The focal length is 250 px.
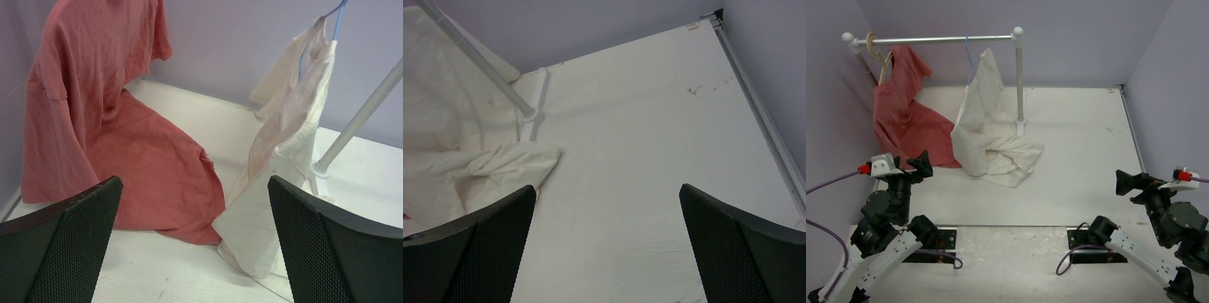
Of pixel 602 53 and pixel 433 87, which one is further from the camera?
pixel 602 53

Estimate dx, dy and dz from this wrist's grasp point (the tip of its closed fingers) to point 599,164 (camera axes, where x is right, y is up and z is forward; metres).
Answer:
(-0.021, -0.002, 0.389)

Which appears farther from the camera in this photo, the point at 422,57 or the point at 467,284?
the point at 422,57

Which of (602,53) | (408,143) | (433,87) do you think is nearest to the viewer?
(408,143)

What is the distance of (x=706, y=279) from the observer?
4.43 inches

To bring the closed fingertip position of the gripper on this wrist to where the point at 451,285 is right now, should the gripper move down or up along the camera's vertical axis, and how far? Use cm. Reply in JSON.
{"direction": "down", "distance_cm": 2.0}

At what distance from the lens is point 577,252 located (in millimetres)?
450

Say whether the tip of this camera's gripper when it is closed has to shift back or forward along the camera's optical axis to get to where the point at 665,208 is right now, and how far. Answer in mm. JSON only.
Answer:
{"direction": "forward", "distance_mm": 295}

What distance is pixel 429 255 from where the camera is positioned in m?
0.06

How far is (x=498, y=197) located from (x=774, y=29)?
64.5cm

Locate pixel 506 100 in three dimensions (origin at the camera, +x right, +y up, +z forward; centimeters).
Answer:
(-30.2, 16.0, 72.4)

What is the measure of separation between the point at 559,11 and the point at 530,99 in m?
0.26

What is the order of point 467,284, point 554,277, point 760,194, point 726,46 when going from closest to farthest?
point 467,284
point 760,194
point 554,277
point 726,46

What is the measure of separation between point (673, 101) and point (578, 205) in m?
0.31

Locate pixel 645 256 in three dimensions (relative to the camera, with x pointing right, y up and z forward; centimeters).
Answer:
(5.9, -16.9, 41.2)

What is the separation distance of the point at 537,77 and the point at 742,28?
588 mm

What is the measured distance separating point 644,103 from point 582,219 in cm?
30.1

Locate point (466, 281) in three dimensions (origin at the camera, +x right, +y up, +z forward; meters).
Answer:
(-0.046, -0.040, 0.079)

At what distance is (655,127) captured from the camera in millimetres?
545

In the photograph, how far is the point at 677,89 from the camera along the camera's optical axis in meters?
0.58

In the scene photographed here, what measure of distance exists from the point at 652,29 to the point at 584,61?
225 mm

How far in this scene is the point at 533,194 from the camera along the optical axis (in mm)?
152

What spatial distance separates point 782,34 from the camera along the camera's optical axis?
16.42 inches

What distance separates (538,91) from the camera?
0.72m

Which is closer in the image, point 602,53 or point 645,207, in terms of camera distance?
point 645,207

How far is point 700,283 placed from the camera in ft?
1.21

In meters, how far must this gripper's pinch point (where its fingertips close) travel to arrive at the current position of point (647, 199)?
0.33
